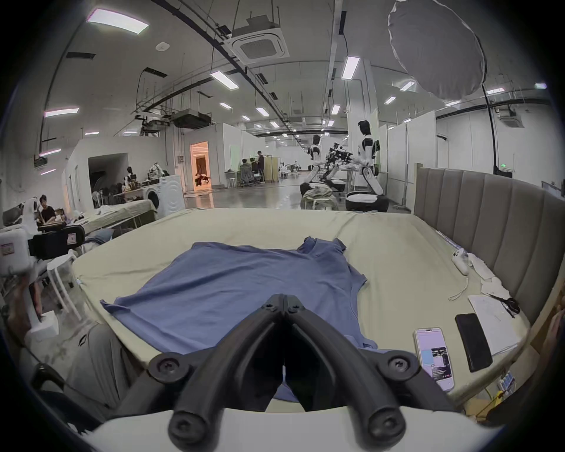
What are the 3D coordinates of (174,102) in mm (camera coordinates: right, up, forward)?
(-4979, 5755, 5281)

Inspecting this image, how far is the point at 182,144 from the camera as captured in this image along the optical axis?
266.06 inches

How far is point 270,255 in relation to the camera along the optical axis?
1.838 feet

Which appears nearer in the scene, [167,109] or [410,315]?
[410,315]

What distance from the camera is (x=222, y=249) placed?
60.7 centimetres

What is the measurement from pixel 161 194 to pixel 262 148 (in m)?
6.535

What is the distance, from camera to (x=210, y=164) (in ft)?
23.269

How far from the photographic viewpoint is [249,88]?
611.9 cm

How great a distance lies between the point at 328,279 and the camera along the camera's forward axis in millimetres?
419

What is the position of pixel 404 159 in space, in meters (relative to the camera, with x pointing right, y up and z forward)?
(2.499, 1.375, 2.649)

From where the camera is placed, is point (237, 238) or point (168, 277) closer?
point (168, 277)

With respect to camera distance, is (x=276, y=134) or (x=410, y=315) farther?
(x=276, y=134)

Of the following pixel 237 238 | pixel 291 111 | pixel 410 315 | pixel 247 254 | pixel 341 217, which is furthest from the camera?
pixel 291 111

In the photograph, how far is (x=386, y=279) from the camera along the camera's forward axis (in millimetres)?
400

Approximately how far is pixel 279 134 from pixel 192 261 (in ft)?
27.779

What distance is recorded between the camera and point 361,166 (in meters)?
2.383

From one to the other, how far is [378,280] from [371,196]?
235.7 cm

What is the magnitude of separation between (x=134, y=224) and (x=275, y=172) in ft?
22.650

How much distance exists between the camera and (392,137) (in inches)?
120.40

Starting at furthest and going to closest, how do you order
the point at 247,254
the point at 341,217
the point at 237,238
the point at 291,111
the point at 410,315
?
the point at 291,111, the point at 341,217, the point at 237,238, the point at 247,254, the point at 410,315

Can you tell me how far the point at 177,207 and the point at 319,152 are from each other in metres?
3.310

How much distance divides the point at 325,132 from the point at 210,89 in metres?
6.224

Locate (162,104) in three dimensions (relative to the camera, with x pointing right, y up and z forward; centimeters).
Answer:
(-535.8, 544.9, 484.9)
